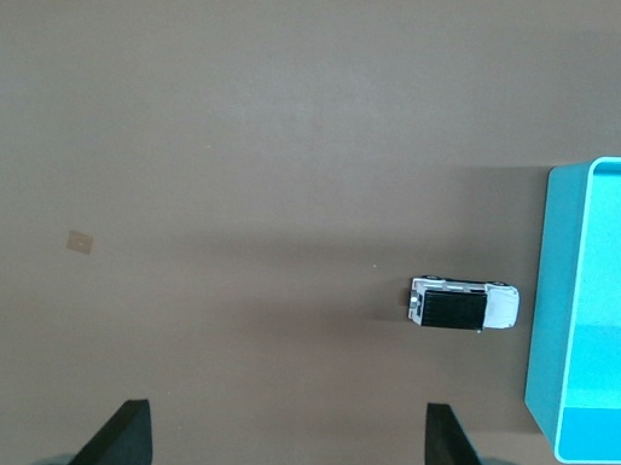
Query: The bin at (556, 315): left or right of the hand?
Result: right
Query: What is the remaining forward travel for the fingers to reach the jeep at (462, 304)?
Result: about 13.8 inches
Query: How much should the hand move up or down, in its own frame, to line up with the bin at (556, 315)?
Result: 2.2 inches down
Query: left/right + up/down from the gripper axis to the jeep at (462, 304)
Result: 6.6 inches right; 1.9 inches down
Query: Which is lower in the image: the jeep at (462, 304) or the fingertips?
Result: the fingertips
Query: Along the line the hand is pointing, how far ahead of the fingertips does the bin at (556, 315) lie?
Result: about 13.1 inches
